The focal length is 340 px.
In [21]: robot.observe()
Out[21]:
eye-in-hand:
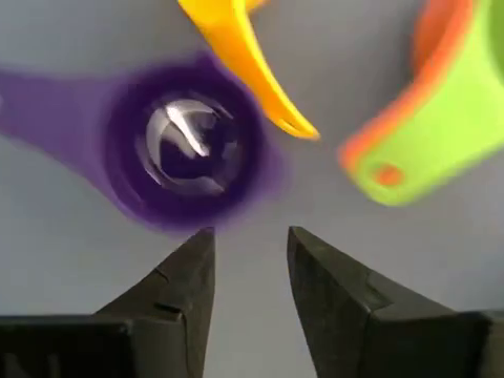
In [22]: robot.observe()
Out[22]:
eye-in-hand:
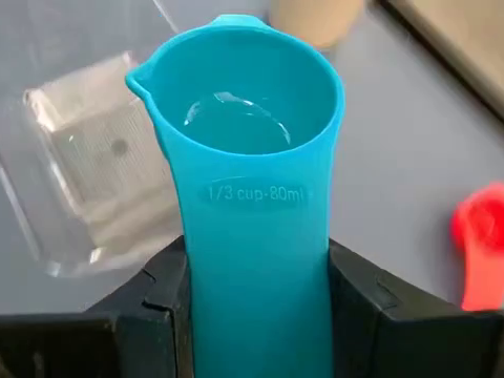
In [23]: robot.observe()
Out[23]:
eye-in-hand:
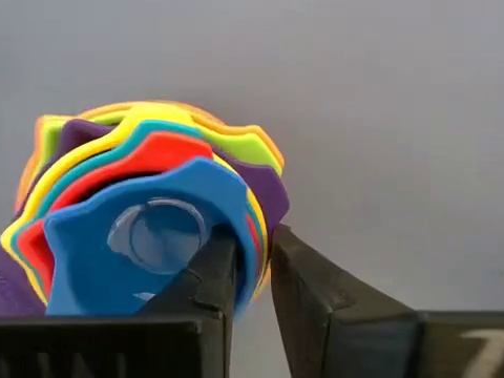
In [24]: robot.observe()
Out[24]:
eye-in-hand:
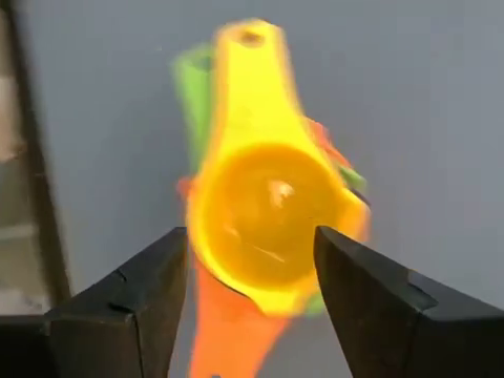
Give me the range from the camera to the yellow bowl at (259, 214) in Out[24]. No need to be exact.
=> 17 cm
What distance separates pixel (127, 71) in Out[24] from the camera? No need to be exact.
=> 24 cm
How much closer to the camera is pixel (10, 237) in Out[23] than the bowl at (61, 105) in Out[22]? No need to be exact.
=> 26 cm
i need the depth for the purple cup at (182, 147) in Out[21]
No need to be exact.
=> 20 cm
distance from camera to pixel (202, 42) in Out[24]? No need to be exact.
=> 24 cm
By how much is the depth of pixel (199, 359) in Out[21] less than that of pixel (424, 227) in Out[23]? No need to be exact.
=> 8 cm
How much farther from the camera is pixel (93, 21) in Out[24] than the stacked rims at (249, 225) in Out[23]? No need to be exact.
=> 15 cm
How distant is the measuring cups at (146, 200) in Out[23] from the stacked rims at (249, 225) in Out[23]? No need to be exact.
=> 3 cm
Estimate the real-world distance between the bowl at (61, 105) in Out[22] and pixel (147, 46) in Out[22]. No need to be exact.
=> 12 cm
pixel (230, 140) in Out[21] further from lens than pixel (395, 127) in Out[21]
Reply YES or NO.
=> YES
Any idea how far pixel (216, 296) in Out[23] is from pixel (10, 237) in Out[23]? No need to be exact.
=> 7 cm
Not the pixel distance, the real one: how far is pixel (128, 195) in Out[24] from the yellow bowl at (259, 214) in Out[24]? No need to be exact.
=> 12 cm
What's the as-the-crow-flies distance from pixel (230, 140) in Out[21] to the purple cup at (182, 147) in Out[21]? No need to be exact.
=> 3 cm
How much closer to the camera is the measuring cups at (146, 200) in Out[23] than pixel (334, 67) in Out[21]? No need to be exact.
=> 10 cm
